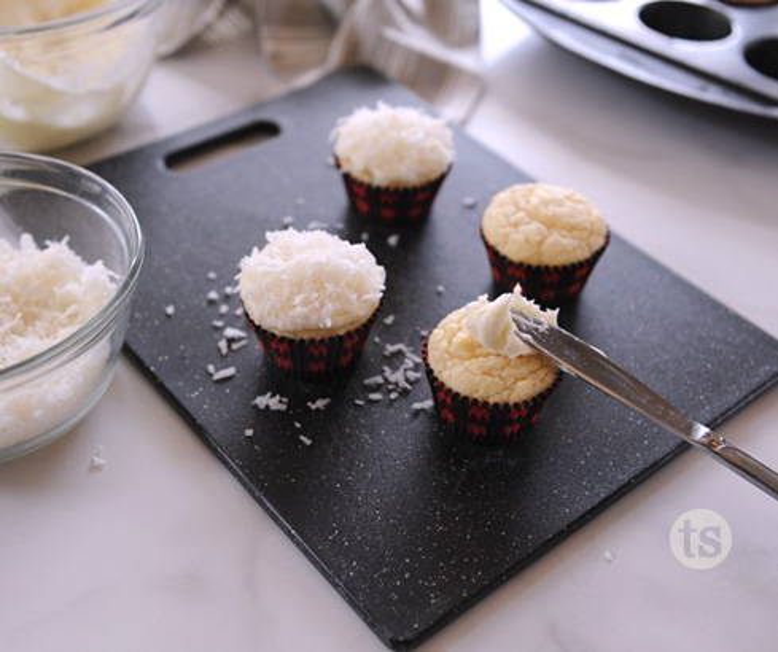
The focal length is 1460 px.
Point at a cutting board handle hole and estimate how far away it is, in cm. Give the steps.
Position in the image: (220, 147)
Edge pixels: (166, 166), (277, 126)
Size in the image = √((277 - 166)² + (166 - 126)²) = 118 px
True size ≈ 7.6 cm
Depth = focal length × true size / size in the image = 1460 × 7.6 / 118 = 94.0 cm
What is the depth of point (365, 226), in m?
0.86
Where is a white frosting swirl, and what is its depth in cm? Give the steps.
Position in the image: (309, 282)
Edge pixels: (239, 282), (382, 283)
Size in the image = √((382 - 239)² + (283 - 282)²) = 143 px
True size ≈ 7.1 cm
Depth = focal length × true size / size in the image = 1460 × 7.1 / 143 = 72.5 cm
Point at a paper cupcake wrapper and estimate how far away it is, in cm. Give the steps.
Position in the image: (484, 412)
Edge pixels: (433, 399), (536, 420)
Size in the image = √((536 - 433)² + (420 - 399)²) = 105 px
True size ≈ 5.1 cm
Depth = focal length × true size / size in the image = 1460 × 5.1 / 105 = 70.9 cm
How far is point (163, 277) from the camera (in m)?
0.82
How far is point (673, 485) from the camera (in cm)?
71.1
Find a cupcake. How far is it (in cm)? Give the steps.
Position in the image: (487, 369)
Edge pixels: (484, 296), (492, 442)
Size in the image = √((492 - 484)² + (442 - 296)²) = 146 px
True size ≈ 7.0 cm
Depth = focal length × true size / size in the image = 1460 × 7.0 / 146 = 70.0 cm
